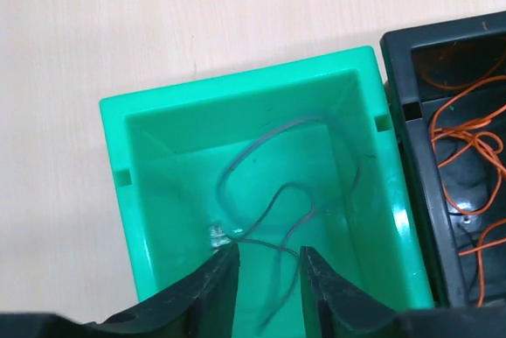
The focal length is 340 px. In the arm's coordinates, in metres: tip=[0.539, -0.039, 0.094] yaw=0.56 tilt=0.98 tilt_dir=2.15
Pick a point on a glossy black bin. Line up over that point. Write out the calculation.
Glossy black bin: at (430, 59)
Going straight down, the gripper lands at: (276, 249)
Error right in the picture ≈ 0.073 m
Error up in the picture ≈ 0.083 m
Picture right, in the arm's axes = (cos(yaw), sin(yaw)) = (cos(0.56), sin(0.56)) = (0.847, 0.531)
Picture up, in the arm's axes = (-sin(yaw), cos(yaw)) = (-0.531, 0.847)
Move = error right × picture right + error up × picture up = 0.073 × (0.847, 0.531) + 0.083 × (-0.531, 0.847) = (0.018, 0.109) m
New position = tip + move = (0.539, -0.039) + (0.018, 0.109) = (0.557, 0.070) m
Length of the move = √(0.018² + 0.109²) = 0.110 m
Lined up before the move (within 0.02 m)? 0.110 ≥ 0.02, so no
